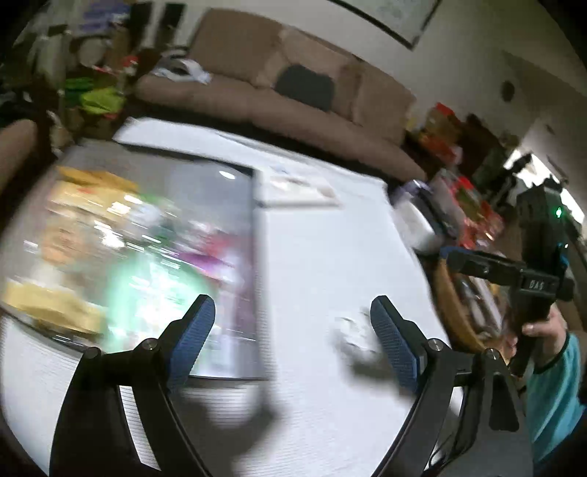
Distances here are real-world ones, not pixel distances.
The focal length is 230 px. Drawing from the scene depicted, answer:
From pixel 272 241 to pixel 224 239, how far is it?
140 mm

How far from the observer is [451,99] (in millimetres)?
1610

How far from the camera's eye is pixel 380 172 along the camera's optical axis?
1.284m

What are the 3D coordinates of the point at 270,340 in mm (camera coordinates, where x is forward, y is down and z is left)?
(286, 141, 29)

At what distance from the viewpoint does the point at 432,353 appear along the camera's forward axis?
0.064 m

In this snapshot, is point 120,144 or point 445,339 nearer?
point 120,144

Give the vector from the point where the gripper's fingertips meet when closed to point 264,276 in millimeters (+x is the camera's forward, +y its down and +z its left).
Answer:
(221, 28, 43)

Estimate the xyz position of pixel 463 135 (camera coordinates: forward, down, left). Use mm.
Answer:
(1791, -1121, -1897)

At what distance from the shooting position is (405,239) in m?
0.601

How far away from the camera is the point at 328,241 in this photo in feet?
1.538

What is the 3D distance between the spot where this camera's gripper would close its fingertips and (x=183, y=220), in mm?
188

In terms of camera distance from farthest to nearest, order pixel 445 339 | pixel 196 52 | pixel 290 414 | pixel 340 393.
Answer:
1. pixel 196 52
2. pixel 445 339
3. pixel 340 393
4. pixel 290 414

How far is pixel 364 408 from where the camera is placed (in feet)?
0.842

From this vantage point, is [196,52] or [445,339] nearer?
[445,339]

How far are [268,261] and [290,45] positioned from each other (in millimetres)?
1451

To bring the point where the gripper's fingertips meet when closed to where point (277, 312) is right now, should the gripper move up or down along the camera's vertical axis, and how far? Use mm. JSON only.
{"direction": "down", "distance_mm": 76}

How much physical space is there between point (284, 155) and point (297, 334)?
48.6 cm

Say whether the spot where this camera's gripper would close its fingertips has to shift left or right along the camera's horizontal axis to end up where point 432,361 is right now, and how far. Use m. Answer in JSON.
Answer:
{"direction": "right", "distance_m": 0.051}

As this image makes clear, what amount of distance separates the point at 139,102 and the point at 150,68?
7.74 inches

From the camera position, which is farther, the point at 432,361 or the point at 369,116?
the point at 369,116

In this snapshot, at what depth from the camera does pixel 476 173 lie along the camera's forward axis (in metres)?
1.975

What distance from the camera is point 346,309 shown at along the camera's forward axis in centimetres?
37.0

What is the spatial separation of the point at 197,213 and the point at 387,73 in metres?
2.050

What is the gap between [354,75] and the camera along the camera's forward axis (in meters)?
1.304

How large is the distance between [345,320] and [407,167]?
1.316 meters

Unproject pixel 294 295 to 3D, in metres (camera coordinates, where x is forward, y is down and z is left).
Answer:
(0.350, 0.093, -0.004)

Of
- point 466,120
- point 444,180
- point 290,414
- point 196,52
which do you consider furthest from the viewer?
point 466,120
